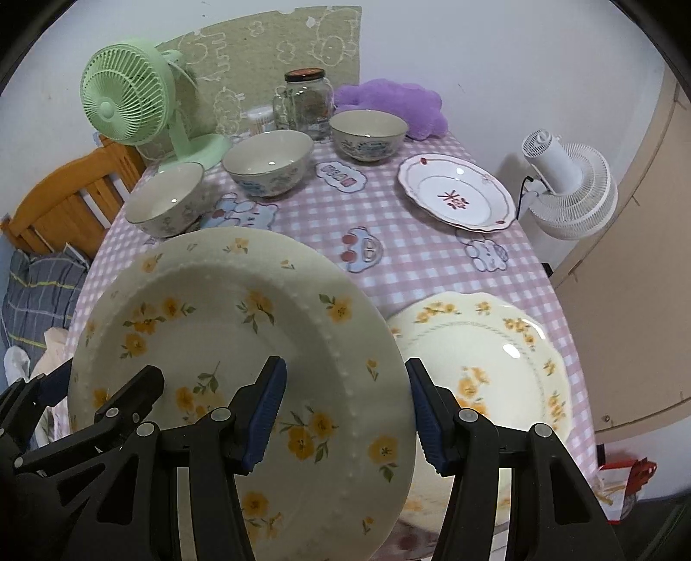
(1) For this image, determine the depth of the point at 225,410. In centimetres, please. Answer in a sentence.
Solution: It's roughly 7.4 cm from the lens.
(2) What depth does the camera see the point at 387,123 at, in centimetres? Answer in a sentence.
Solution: That's 37.8 cm.
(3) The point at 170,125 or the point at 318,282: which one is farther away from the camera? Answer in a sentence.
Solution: The point at 170,125 is deeper.
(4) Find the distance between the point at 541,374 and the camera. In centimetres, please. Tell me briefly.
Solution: Roughly 19.8 cm from the viewpoint.
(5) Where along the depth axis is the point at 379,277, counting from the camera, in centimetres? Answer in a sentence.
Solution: It's about 28.3 cm away.
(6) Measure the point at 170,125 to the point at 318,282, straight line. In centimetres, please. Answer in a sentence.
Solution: I get 49.7 cm.
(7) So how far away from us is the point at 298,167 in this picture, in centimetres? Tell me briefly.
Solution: Roughly 29.8 cm.
